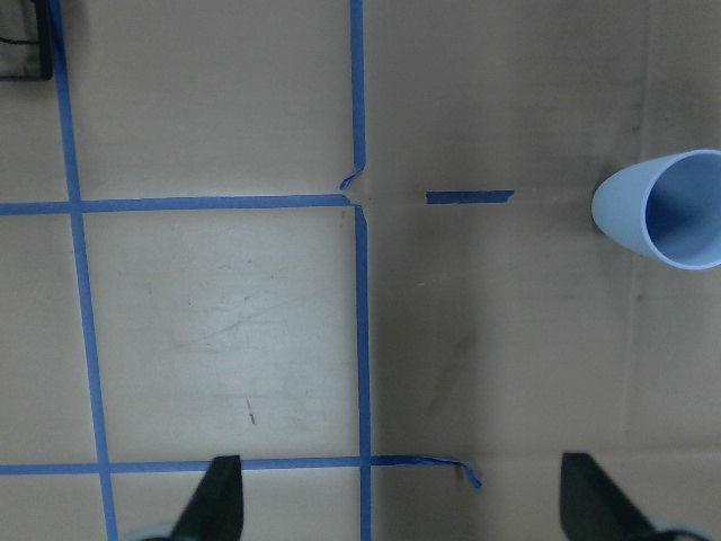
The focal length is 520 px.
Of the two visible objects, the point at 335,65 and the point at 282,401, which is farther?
the point at 282,401

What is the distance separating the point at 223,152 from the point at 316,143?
0.08 metres

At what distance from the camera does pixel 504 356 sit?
0.47 meters

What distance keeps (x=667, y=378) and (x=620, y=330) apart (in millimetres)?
65

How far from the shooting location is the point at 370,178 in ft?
1.45

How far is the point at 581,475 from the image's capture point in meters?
0.13

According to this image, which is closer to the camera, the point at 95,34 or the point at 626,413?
the point at 95,34

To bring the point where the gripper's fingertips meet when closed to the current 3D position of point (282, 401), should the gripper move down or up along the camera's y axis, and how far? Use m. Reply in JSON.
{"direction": "down", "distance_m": 0.061}

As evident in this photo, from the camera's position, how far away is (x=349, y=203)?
1.458 ft

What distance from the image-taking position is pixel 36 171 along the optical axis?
436 mm

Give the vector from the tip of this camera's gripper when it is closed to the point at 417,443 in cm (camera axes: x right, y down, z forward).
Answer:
(3.6, 10.2, 32.2)

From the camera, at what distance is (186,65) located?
16.68 inches

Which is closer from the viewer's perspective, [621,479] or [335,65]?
[335,65]

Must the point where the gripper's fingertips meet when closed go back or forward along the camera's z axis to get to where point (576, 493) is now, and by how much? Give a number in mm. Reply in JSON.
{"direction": "back", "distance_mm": 27}

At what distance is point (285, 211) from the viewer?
44.5cm

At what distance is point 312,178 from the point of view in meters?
0.44

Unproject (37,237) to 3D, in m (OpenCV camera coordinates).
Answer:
(-0.281, -0.028, 0.445)

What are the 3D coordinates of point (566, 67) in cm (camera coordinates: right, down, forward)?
(16.5, -16.7, 42.7)

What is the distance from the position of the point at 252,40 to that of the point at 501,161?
22.7 centimetres

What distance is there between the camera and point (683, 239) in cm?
40.1

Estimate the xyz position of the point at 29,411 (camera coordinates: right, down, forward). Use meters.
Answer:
(-0.305, 0.129, 0.472)

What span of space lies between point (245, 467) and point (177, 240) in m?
0.22

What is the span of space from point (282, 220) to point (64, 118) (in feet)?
0.64

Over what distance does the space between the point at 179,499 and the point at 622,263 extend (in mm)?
459

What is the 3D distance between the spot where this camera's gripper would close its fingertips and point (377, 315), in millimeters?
301
